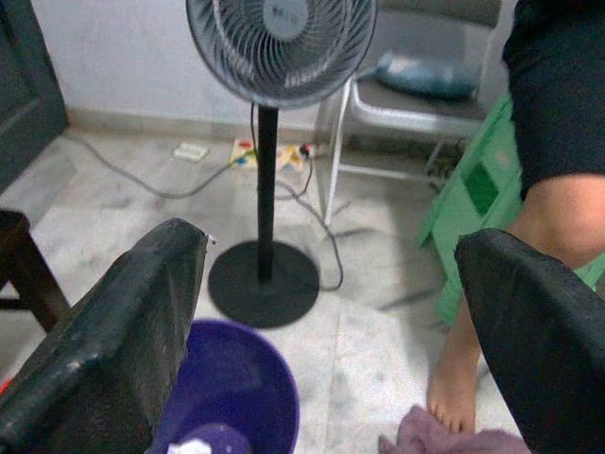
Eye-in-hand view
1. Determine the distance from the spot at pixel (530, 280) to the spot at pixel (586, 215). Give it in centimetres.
53.3 cm
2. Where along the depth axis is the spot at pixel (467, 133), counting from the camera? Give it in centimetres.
98.8 cm
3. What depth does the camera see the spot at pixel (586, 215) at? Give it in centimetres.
49.3 cm
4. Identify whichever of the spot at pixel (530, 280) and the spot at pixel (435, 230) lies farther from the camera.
the spot at pixel (435, 230)
